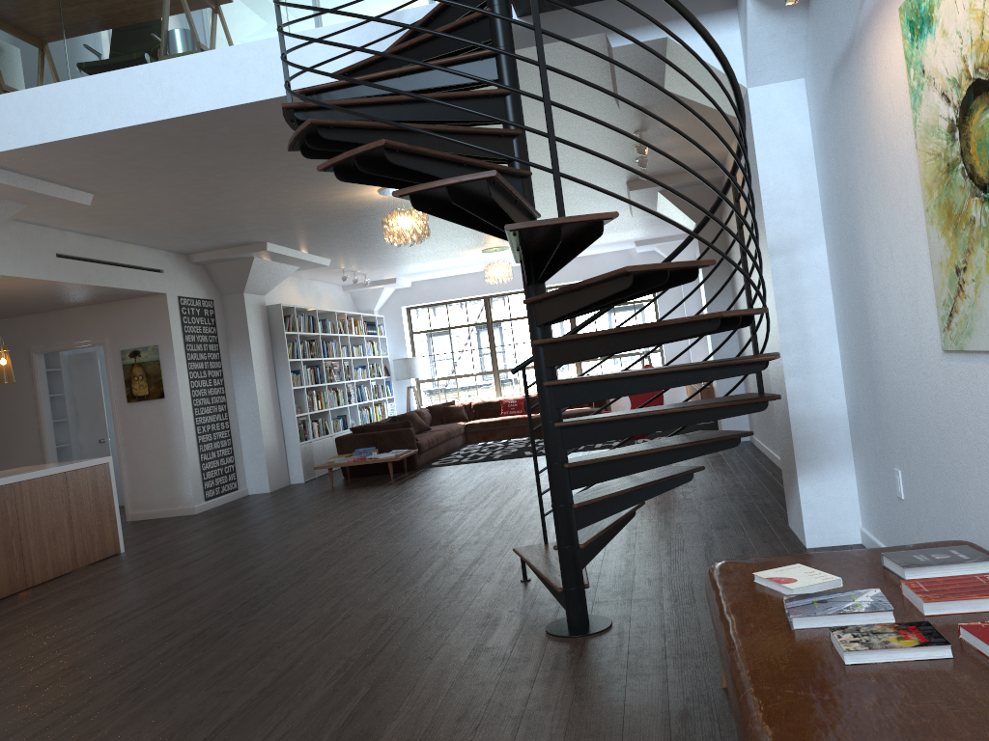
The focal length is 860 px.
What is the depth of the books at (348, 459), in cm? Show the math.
Opposite edges: (330, 461), (366, 459)
Real span ≈ 45.2 cm
Span in pixels = sqrt((366 - 330)^2 + (461 - 459)^2) = 36 px
Distance from the camera = focal length * real span / span in pixels = 860 * 45.2 / 36 = 1079.8 cm
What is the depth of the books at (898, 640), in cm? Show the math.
Opposite edges: (833, 646), (946, 639)
Real span ≈ 25.6 cm
Span in pixels = sqrt((946 - 833)^2 + (646 - 639)^2) = 113 px
Distance from the camera = focal length * real span / span in pixels = 860 * 25.6 / 113 = 194.8 cm
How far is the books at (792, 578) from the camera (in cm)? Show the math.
Opposite edges: (759, 584), (837, 576)
Real span ≈ 23.3 cm
Span in pixels = sqrt((837 - 759)^2 + (584 - 576)^2) = 78 px
Distance from the camera = focal length * real span / span in pixels = 860 * 23.3 / 78 = 256.9 cm
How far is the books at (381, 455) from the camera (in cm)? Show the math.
Opposite edges: (367, 457), (396, 454)
Real span ≈ 35.6 cm
Span in pixels = sqrt((396 - 367)^2 + (457 - 454)^2) = 29 px
Distance from the camera = focal length * real span / span in pixels = 860 * 35.6 / 29 = 1055.7 cm
